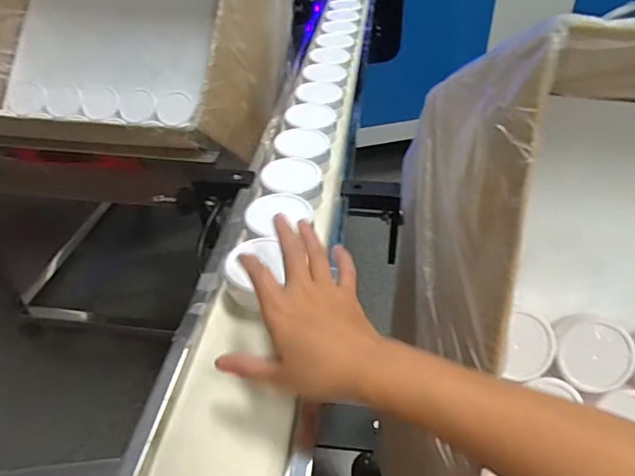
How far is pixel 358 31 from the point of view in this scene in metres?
1.008

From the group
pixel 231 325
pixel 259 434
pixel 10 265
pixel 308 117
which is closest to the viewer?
pixel 259 434

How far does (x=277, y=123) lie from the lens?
74.0 centimetres

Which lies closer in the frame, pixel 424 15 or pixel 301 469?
pixel 301 469

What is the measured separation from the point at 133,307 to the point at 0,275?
0.367 meters

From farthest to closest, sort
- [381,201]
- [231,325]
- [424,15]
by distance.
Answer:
[424,15] > [381,201] > [231,325]

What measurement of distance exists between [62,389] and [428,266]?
3.614 ft

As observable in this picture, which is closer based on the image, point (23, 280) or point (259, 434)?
point (259, 434)

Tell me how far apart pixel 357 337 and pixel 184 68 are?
839 mm

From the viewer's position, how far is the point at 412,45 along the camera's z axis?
4.562 feet

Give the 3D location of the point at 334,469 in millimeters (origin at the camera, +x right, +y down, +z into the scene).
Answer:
(35, 450, 941)

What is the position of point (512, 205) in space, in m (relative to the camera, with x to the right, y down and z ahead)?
(0.139, -0.023, 0.337)

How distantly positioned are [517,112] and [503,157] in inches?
1.25

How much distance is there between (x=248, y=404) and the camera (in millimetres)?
411

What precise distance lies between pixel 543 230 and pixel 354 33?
0.660 m

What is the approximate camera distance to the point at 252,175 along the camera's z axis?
2.038ft

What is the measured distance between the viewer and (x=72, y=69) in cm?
100.3

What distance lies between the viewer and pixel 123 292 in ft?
4.559

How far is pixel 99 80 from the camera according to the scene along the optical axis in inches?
39.07

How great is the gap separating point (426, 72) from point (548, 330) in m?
1.125

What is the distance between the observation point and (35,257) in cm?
118.9

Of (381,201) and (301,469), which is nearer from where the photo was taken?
(301,469)

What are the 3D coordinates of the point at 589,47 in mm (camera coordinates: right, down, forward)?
(188, -132, 324)
